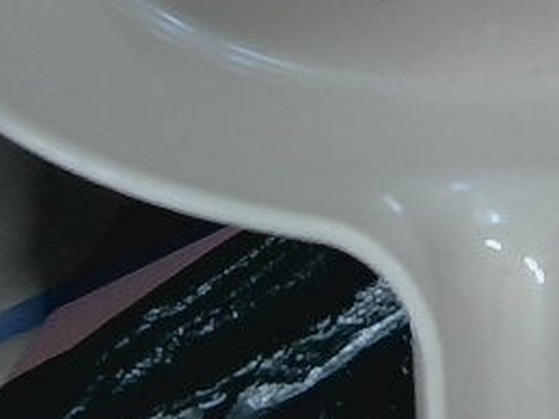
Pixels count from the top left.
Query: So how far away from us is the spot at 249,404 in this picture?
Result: Around 22.6cm
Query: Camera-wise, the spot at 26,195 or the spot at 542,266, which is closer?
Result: The spot at 542,266
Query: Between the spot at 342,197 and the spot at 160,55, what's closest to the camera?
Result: The spot at 342,197
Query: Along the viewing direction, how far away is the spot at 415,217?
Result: Around 14.9cm
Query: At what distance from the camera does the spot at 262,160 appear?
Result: Around 16.5cm
